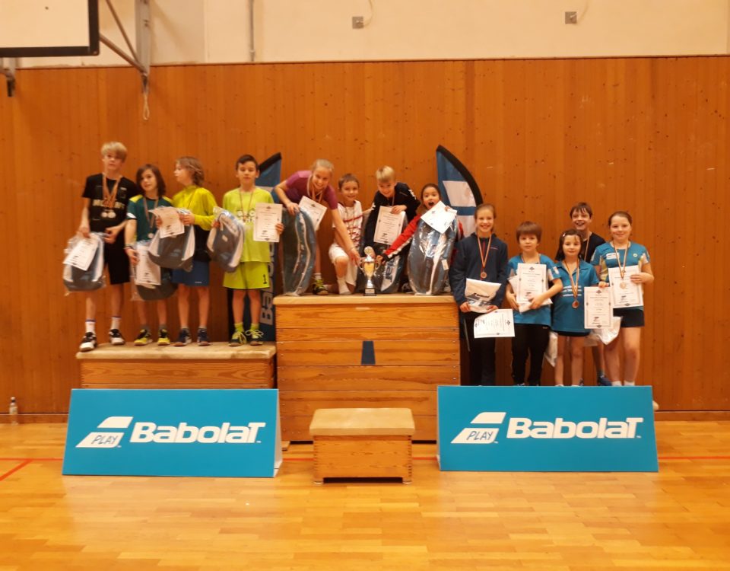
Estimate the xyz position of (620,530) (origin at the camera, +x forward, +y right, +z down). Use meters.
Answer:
(2.95, 1.14, 1.10)

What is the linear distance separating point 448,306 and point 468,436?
91 cm

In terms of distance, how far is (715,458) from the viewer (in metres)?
4.00

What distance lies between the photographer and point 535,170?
495 centimetres

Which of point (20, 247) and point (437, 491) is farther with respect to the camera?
point (20, 247)

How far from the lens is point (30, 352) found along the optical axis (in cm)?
506

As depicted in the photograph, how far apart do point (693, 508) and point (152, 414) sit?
2.90m

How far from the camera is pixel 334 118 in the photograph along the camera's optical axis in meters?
4.95

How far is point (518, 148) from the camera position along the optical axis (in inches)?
195

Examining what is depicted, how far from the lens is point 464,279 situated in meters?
4.32

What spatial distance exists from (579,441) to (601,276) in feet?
3.96

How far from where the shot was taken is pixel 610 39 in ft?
19.0

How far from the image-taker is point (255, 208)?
4.42 metres

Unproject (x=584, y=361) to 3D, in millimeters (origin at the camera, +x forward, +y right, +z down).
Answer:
(4980, 1660, 573)

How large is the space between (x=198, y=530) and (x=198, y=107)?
3186mm

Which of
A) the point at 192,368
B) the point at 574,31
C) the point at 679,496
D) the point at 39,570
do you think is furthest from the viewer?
the point at 574,31

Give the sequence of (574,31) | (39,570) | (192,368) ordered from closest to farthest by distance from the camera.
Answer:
(39,570), (192,368), (574,31)

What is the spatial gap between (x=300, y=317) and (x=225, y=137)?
1582 millimetres

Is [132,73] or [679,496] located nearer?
[679,496]

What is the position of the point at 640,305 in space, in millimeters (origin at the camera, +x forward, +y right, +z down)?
(4348, 1821, 133)

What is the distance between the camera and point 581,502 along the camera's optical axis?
3.28 meters

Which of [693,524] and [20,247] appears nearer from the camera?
[693,524]

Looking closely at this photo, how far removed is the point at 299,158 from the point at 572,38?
108 inches
